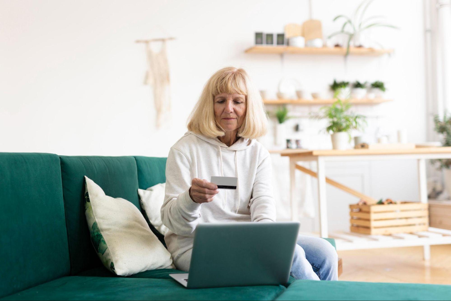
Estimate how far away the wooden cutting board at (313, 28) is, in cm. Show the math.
Edge pixels: (310, 19), (310, 39)
Real size ≈ 20.8 cm
Size in the image = 39 - 19 = 20 px
Focal length ≈ 460 px
Depth = focal length × real size / size in the image = 460 × 20.8 / 20 = 478.4 cm
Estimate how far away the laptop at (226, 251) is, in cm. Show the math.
Edge pixels: (170, 274), (291, 268)
Real size ≈ 33.0 cm
Size in the image = √((291 - 170)² + (274 - 268)²) = 121 px
Depth = focal length × real size / size in the image = 460 × 33.0 / 121 = 125.5 cm
